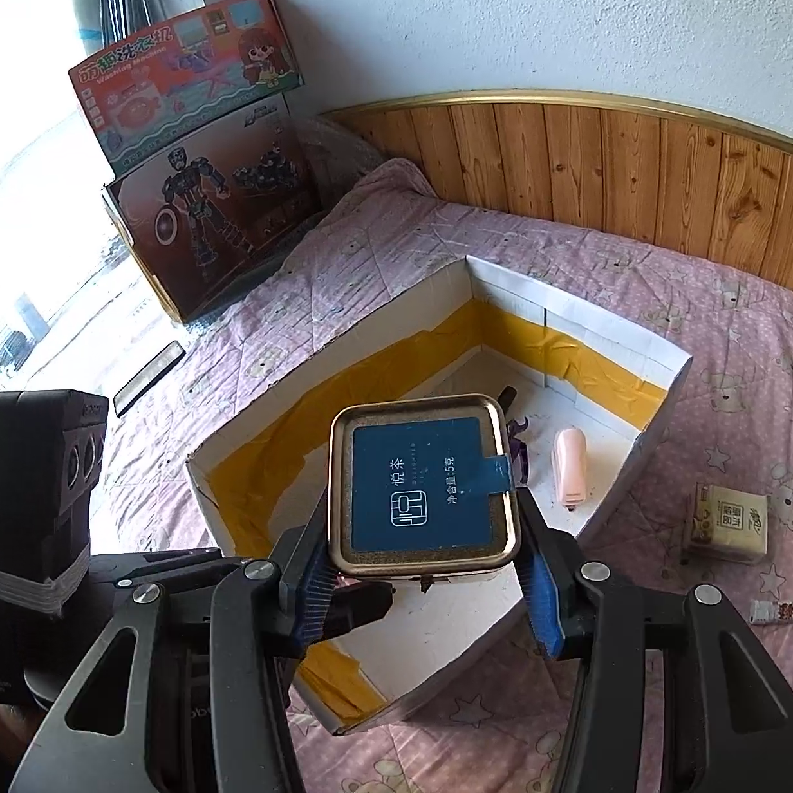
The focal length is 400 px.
To move the toy carton located at (207, 213) away from the middle of the image, do I slide it left or right?
left
Which half of the frame is the better place to drop a tool that must not touch the toy carton located at (207, 213), left or right?
right
